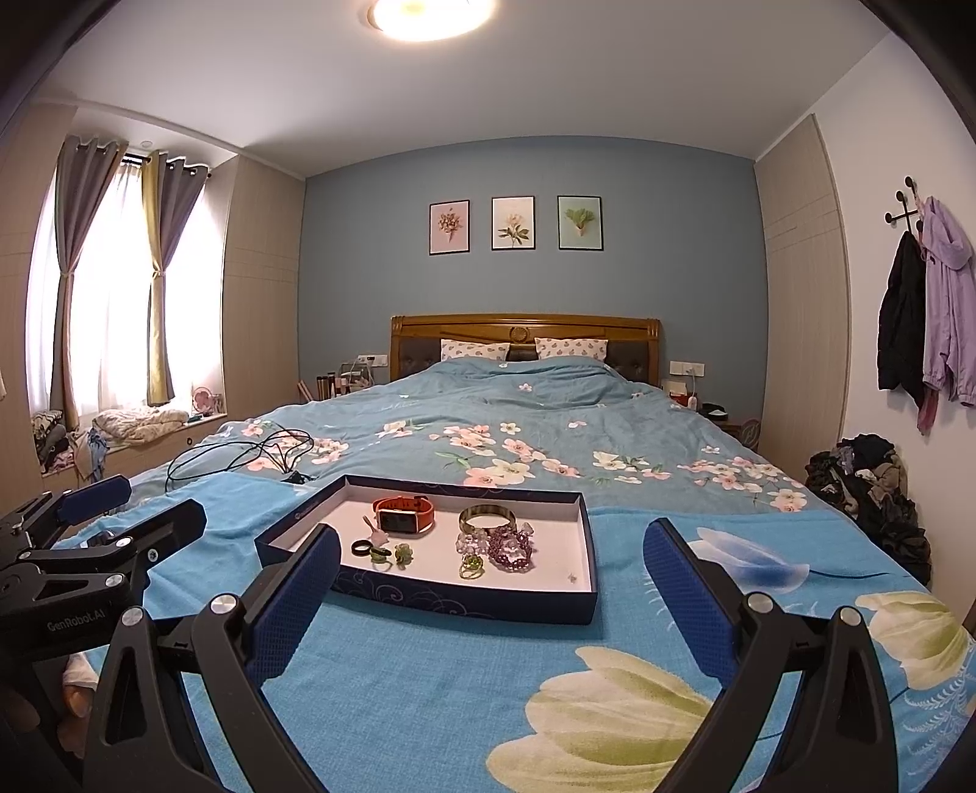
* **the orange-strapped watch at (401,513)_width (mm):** 63
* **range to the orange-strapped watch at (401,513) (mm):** 374
